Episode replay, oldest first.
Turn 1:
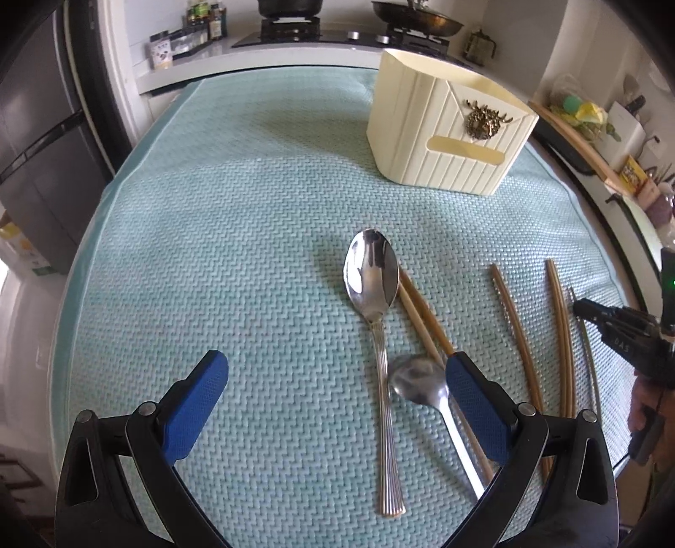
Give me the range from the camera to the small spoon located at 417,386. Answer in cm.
The z-distance from the camera to the small spoon located at 417,386 is 15.5 cm.

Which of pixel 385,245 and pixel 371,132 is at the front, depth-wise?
Between pixel 385,245 and pixel 371,132, the lens is nearest to pixel 385,245.

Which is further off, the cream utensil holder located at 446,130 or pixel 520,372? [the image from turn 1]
Depth comparison of the cream utensil holder located at 446,130 and pixel 520,372: the farther is the cream utensil holder located at 446,130.

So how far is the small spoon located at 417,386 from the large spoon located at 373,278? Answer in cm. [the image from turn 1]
The 3D distance between the small spoon located at 417,386 and the large spoon located at 373,278 comes to 8.1 cm.

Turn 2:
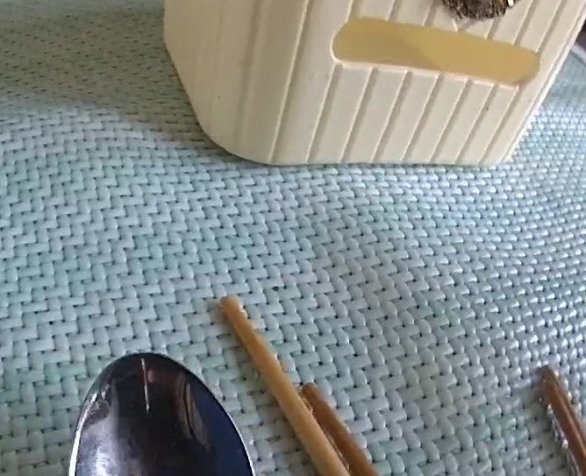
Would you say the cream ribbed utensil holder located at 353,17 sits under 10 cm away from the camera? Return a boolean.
false

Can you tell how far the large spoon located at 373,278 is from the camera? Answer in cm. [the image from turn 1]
Relative to the camera, the large spoon located at 373,278 sits at a depth of 18.2 cm.

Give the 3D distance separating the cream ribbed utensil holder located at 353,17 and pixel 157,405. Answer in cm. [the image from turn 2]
The cream ribbed utensil holder located at 353,17 and pixel 157,405 are 13.4 cm apart.

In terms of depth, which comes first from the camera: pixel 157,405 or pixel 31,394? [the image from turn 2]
For pixel 157,405 versus pixel 31,394, closer to the camera is pixel 157,405.

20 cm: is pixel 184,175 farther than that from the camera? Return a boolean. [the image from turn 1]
true

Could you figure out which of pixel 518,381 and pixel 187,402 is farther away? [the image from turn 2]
Of pixel 518,381 and pixel 187,402, the more remote from the camera is pixel 518,381.

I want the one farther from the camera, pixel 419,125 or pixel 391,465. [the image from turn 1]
Depth comparison of pixel 419,125 and pixel 391,465: the farther is pixel 419,125.

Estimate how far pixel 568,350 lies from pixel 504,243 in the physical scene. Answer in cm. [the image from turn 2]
The vector from pixel 504,243 to pixel 568,350 has a length of 5.3 cm.

